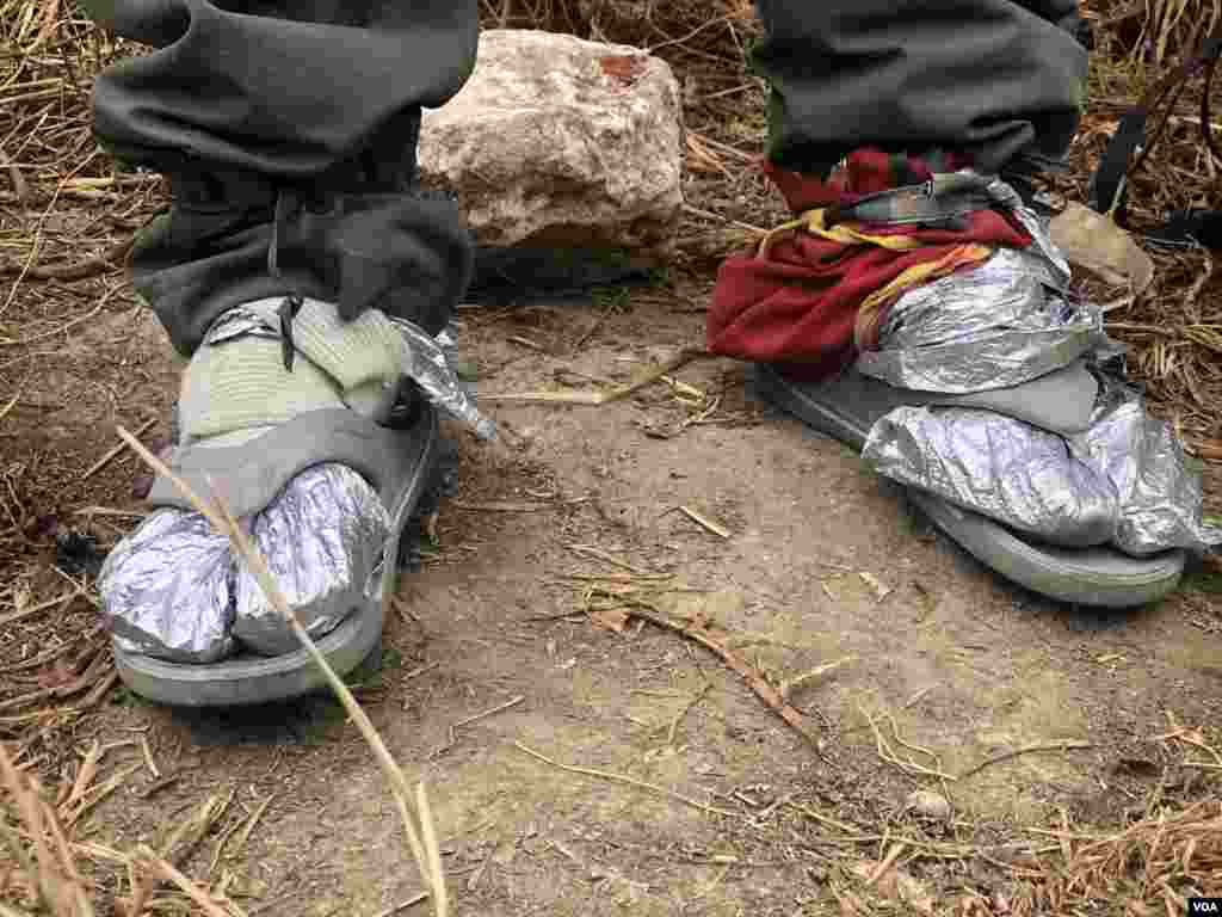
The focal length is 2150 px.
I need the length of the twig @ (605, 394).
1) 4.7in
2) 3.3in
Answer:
1)
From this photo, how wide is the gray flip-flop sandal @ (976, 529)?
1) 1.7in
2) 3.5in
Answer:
2)
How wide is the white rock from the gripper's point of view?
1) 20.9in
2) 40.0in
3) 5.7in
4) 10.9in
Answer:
3)
